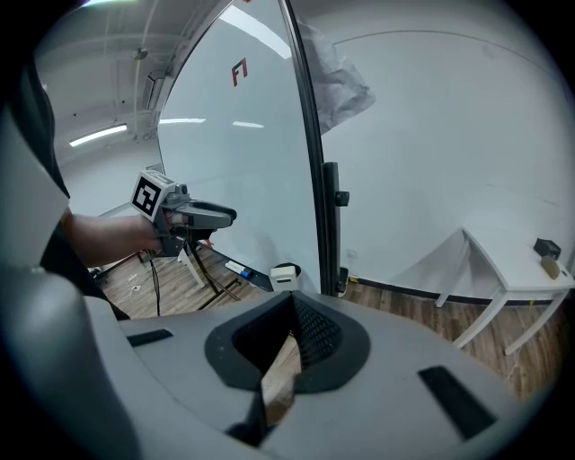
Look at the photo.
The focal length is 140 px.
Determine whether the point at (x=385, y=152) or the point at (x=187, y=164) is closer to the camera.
the point at (x=187, y=164)
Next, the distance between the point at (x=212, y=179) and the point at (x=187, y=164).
24.7 cm
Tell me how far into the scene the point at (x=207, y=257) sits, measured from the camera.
218.5 cm
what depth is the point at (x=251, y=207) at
34.0 cm
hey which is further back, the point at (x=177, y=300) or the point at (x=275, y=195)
the point at (x=177, y=300)
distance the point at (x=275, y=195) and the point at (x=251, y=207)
9.3 cm
